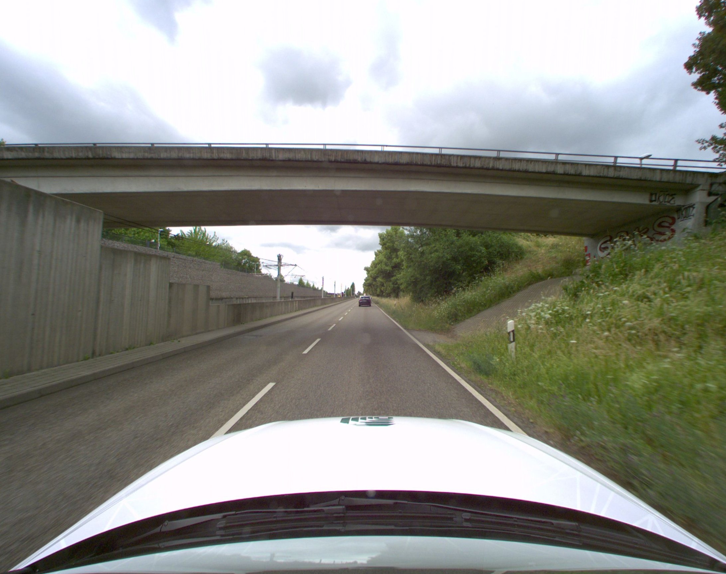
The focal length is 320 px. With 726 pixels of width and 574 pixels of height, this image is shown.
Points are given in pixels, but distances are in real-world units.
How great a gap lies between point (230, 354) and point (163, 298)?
10.1 ft

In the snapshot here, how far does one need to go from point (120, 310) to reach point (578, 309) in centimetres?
1102

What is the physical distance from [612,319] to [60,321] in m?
10.9

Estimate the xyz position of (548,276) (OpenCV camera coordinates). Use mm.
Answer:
(8894, -477, 15486)

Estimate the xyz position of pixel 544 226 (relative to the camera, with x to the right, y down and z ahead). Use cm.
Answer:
(797, -264, 1428)

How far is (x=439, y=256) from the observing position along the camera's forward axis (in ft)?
64.3

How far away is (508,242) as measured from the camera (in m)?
20.8

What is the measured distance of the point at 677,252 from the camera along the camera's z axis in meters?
7.29

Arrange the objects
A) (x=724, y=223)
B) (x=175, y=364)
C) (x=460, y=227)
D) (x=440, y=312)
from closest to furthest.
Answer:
(x=175, y=364) < (x=724, y=223) < (x=460, y=227) < (x=440, y=312)

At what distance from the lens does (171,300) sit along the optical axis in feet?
33.3

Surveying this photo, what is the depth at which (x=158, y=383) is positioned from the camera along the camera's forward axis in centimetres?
575

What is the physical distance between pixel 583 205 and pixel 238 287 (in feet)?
121

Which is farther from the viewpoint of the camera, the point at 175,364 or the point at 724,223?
the point at 724,223

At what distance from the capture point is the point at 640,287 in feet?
22.0

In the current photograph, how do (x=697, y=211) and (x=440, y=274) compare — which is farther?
(x=440, y=274)

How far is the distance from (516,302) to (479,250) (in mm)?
7081

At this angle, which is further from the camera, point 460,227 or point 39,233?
point 460,227

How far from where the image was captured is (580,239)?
1809 centimetres

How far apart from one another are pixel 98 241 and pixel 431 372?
7.90 meters

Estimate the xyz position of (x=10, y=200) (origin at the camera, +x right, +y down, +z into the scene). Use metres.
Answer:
(-5.97, -1.44, 5.50)

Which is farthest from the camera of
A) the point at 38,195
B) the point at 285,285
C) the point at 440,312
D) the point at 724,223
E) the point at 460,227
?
the point at 285,285

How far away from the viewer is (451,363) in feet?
23.4

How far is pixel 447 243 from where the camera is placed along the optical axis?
19.9m
